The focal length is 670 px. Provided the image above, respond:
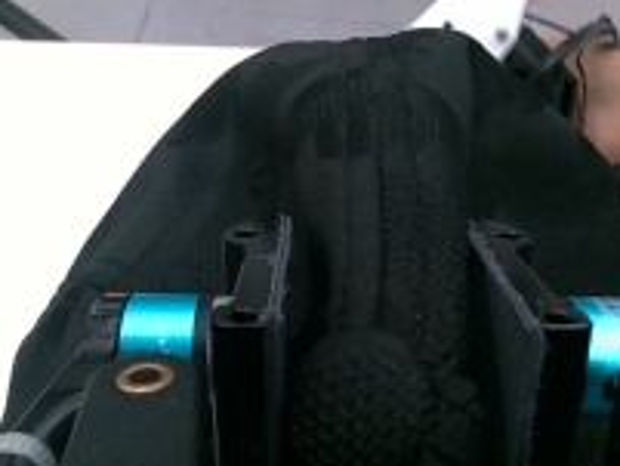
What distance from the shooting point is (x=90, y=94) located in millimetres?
559

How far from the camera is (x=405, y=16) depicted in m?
1.711

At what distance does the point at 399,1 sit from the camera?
1.750 meters

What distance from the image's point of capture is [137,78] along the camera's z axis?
0.572 metres

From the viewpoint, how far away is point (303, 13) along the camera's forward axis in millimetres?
1708

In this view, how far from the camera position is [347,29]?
1.679m

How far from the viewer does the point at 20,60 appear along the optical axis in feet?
1.921

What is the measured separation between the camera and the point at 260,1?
173.2 cm

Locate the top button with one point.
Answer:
(359,405)

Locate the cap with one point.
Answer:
(377, 226)
